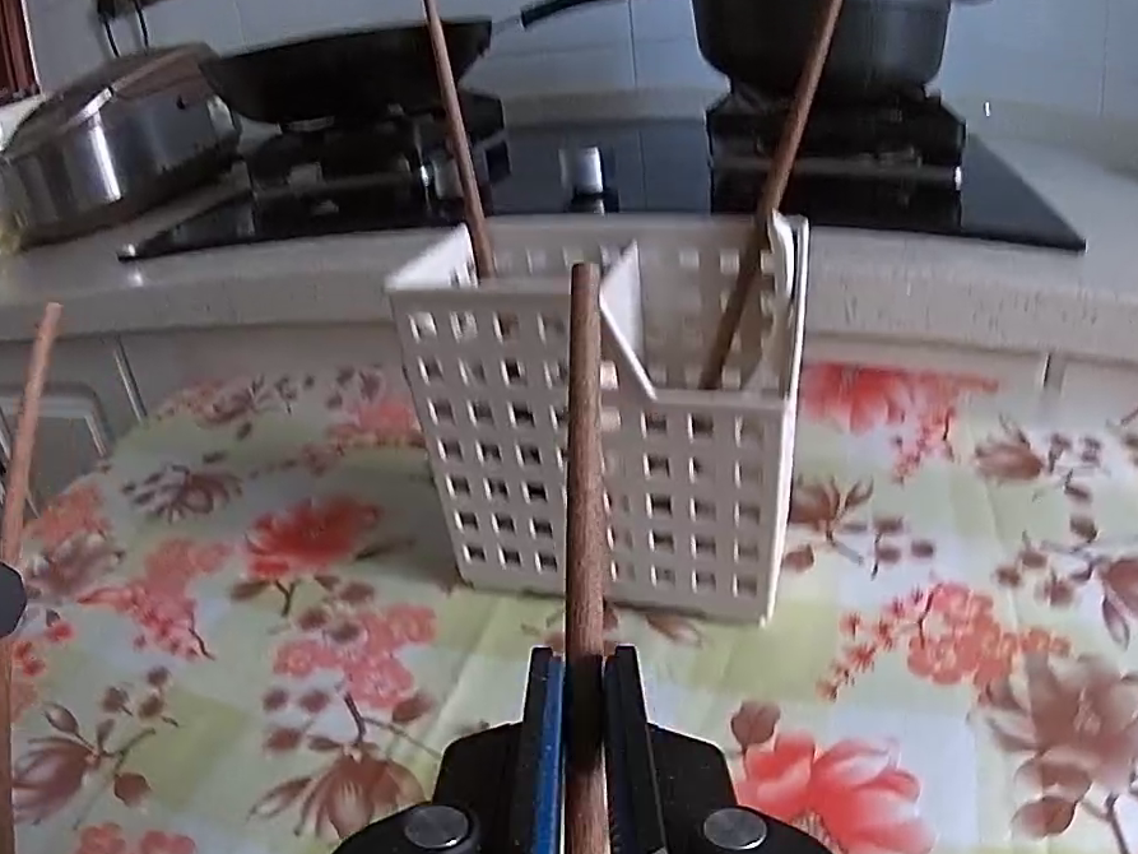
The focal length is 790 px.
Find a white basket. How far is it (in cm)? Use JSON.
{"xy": [697, 462], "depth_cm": 28.4}
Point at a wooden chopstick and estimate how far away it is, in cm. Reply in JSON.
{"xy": [739, 295], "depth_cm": 30.9}
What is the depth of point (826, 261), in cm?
40.9
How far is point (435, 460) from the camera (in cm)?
31.9
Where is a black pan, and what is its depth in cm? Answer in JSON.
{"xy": [371, 70], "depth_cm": 61.8}
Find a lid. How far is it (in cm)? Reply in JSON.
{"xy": [138, 70], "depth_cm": 78.0}
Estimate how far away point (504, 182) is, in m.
0.635
